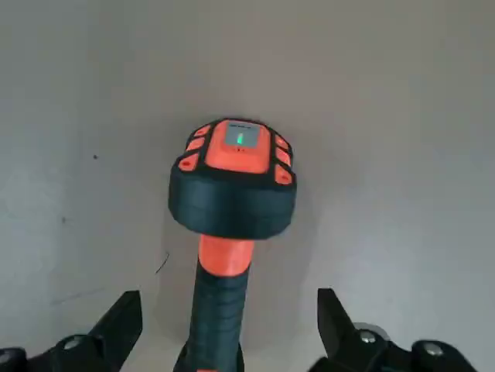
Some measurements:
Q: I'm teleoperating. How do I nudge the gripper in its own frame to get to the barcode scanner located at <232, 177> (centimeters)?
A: Right by 0.1cm, then up by 6.0cm, then back by 0.5cm.
